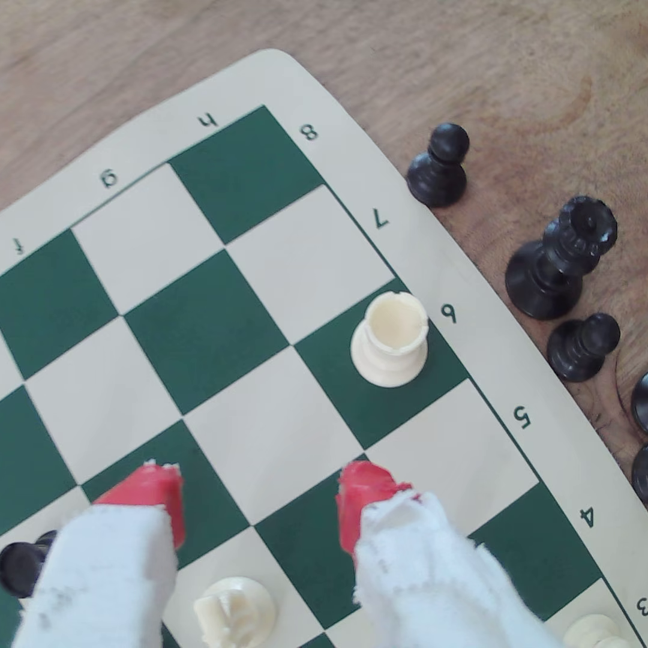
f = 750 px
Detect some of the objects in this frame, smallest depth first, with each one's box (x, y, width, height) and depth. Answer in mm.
- white chess pawn: [351, 292, 77, 96]; 189 mm
- black chess pawn: [547, 313, 73, 69]; 197 mm
- black chess pawn: [505, 196, 112, 124]; 199 mm
- black chess pawn: [406, 123, 64, 85]; 214 mm

